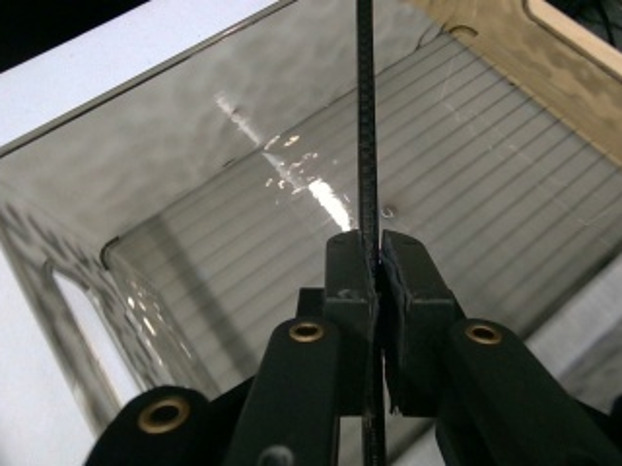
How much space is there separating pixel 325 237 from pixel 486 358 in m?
0.150

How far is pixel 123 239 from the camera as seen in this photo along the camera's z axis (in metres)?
0.217

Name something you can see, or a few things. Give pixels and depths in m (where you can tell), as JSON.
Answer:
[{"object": "chopstick", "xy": [364, 117]}, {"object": "bin", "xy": [41, 253], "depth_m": 0.150}]

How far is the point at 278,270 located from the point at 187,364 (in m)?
0.058

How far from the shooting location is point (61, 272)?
0.154 meters

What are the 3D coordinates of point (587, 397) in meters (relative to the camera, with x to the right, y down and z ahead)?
(0.116, 0.069, 0.172)

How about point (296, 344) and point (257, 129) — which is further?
point (257, 129)

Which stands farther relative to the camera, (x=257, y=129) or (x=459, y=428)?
(x=257, y=129)

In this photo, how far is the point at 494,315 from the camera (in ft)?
0.619

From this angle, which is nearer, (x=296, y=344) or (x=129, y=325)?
(x=296, y=344)

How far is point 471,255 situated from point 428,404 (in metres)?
0.140

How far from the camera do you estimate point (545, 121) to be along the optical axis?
229 mm

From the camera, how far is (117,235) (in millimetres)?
217

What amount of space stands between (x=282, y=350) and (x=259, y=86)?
163 mm

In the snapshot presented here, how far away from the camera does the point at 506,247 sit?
20.1 cm

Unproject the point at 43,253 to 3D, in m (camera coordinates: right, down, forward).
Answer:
(-0.094, 0.007, 0.151)

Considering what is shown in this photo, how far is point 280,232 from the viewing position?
21.3 cm

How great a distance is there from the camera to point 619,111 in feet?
0.694
